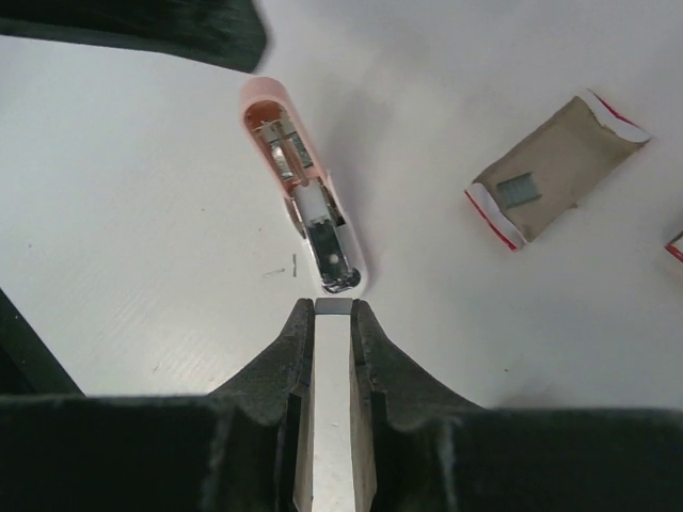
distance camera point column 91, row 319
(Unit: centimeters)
26.2 cm
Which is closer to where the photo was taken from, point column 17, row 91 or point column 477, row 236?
point column 477, row 236
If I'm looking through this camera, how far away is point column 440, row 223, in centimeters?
22.9 cm
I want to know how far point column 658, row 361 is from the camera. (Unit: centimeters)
19.7 cm
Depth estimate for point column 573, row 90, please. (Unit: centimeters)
22.7 cm
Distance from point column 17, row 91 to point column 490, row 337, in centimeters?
33.8 cm
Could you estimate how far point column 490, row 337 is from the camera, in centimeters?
21.4 cm
